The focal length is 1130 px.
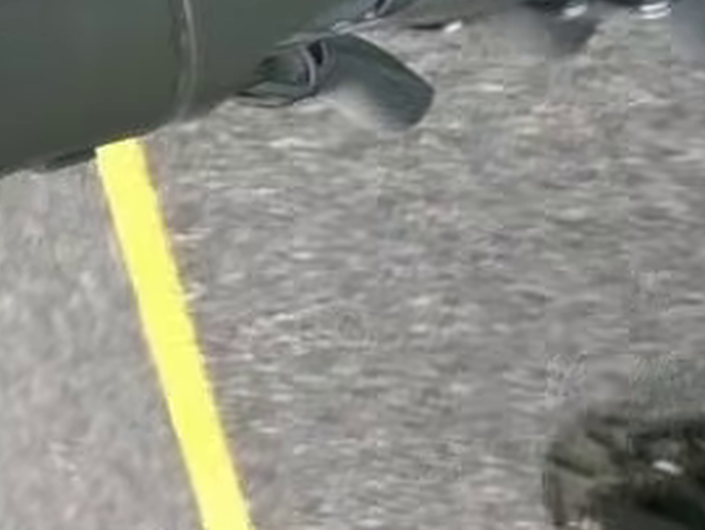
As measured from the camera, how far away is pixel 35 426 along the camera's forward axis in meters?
0.306

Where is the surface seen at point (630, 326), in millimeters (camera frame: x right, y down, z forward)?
(50, 11, 196)

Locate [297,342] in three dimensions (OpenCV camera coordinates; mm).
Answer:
(-11, 17, 246)

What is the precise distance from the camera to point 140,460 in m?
0.284

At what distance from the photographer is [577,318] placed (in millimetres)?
203

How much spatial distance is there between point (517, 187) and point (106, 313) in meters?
0.118

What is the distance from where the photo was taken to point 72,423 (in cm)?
29.7

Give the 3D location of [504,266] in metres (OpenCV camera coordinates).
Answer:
(0.029, 0.000, 0.211)

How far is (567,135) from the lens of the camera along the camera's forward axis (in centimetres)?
19.8

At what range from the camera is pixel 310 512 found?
9.95 inches

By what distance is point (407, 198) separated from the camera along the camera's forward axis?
0.222 m

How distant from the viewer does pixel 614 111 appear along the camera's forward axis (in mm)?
191

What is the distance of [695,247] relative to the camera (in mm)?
186
